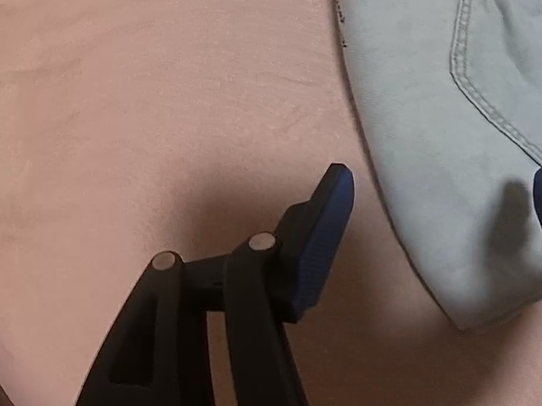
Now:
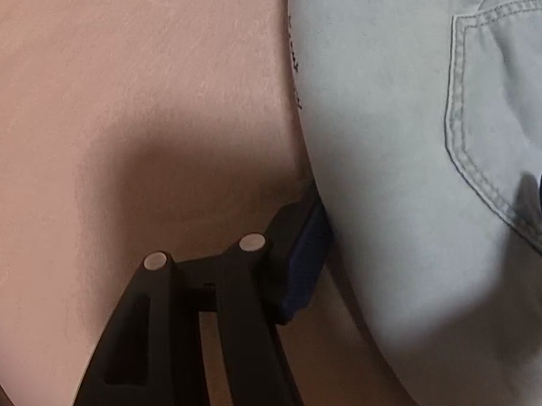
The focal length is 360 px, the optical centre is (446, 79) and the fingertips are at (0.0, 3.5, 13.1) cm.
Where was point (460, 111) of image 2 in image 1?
[463, 50]
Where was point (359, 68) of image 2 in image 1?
[387, 21]
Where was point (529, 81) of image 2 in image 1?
[523, 35]
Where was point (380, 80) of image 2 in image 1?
[402, 27]
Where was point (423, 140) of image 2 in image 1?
[433, 66]
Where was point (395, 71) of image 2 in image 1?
[413, 21]
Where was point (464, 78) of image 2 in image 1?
[468, 28]
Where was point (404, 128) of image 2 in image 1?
[419, 58]
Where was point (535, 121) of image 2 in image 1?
[529, 65]
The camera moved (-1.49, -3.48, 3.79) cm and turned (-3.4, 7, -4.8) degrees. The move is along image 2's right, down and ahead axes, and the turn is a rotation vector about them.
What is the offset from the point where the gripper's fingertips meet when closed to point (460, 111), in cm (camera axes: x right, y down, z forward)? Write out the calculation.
Same point in image 1: (463, 50)
Lens distortion: small
With the camera's turn undone = (463, 50) rotated by (3.4, -7, 4.8) degrees = (422, 28)
Parallax in y = 28 − 111 = -83 px
Pixels from centre = 28 − 79 = -51 px
Depth = (focal length × move down − pixels from centre × move ahead) ÷ parallax = (360 × (-3.48) − (-51) × 3.79) ÷ (-83) = (-1252.8 − (-193.29)) ÷ (-83) = -1059.51 ÷ (-83) = 12.8 cm
Right of the camera = (x − centre x) × depth ÷ focal length = (460 − 446) × 12.8 ÷ 360 = 0.5 cm
Down from the camera = (y − centre y) × depth ÷ focal length = (111 − 79) × 12.8 ÷ 360 = 1.1 cm
From the fingertips = (right, down, depth) − fingertips = (0.5, 1.1, 12.8) − (0.0, 3.5, 13.1) = (0.5, -2.4, -0.3) cm
Between the fingers? no
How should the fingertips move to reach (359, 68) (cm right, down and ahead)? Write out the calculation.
Same point in image 1: (387, 21)
Lens distortion: small
With the camera's turn undone = (387, 21) rotated by (3.4, -7, 4.8) degrees = (346, -10)
Parallax in y = -10 − 68 = -78 px
Pixels from centre = -10 − 79 = -89 px
Depth = (focal length × move down − pixels from centre × move ahead) ÷ parallax = (360 × (-3.48) − (-89) × 3.79) ÷ (-78) = (-1252.8 − (-337.31)) ÷ (-78) = -915.49 ÷ (-78) = 11.7 cm
Right of the camera = (x − centre x) × depth ÷ focal length = (359 − 446) × 11.7 ÷ 360 = -2.8 cm
Down from the camera = (y − centre y) × depth ÷ focal length = (68 − 79) × 11.7 ÷ 360 = -0.4 cm
From the fingertips = (right, down, depth) − fingertips = (-2.8, -0.4, 11.7) − (0.0, 3.5, 13.1) = (-2.8, -3.9, -1.4) cm
Between the fingers? no
